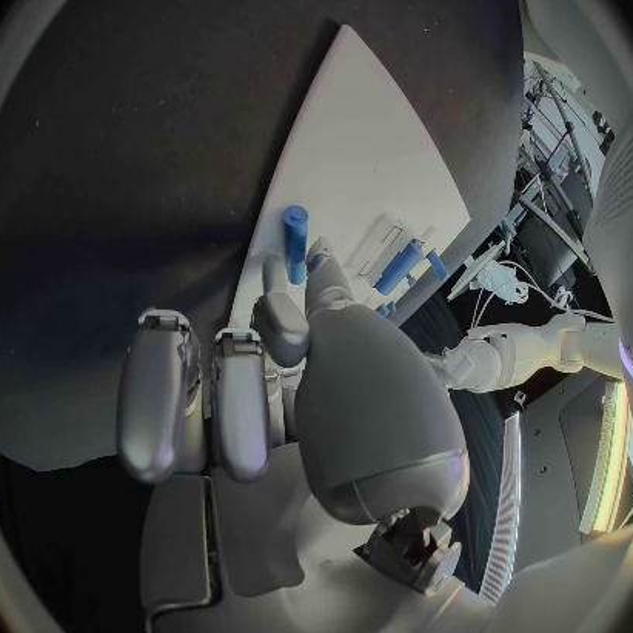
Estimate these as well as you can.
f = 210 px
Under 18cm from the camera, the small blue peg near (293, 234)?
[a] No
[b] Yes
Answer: b
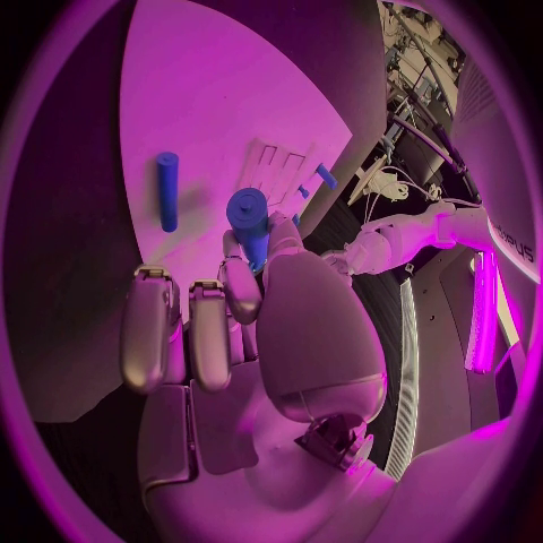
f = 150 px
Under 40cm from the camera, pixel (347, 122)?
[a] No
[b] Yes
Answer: b
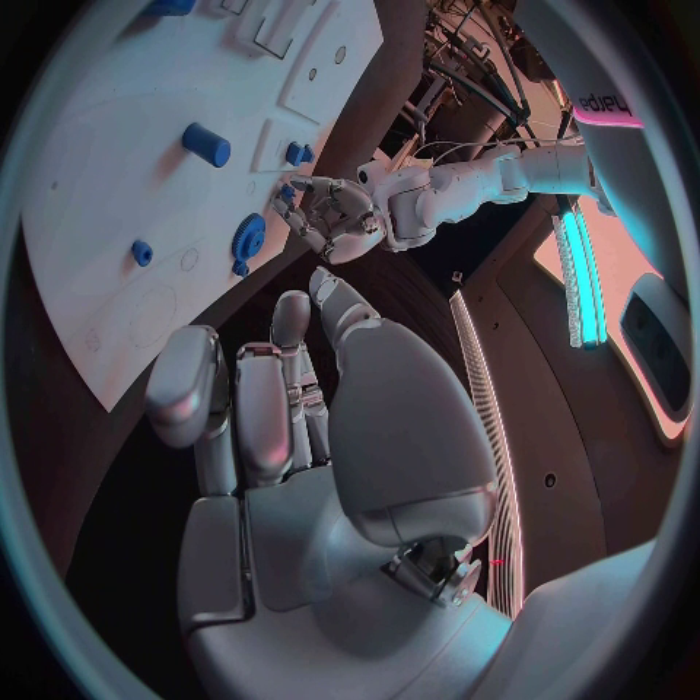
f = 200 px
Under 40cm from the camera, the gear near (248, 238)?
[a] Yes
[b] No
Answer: a
